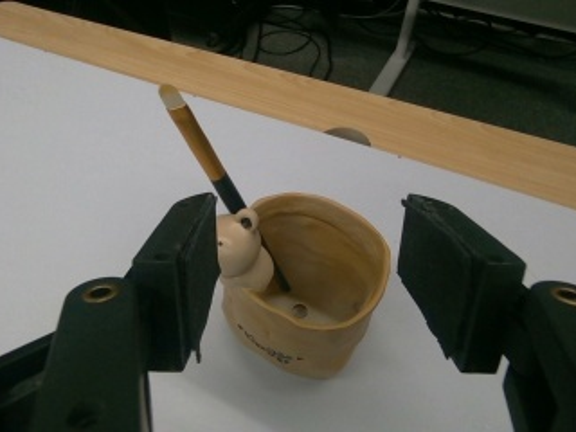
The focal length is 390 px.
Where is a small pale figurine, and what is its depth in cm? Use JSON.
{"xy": [243, 247], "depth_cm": 15.9}
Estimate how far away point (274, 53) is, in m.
1.721
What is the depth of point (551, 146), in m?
0.365
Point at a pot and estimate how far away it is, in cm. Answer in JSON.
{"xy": [315, 297], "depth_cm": 24.0}
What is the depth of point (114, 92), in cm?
38.8
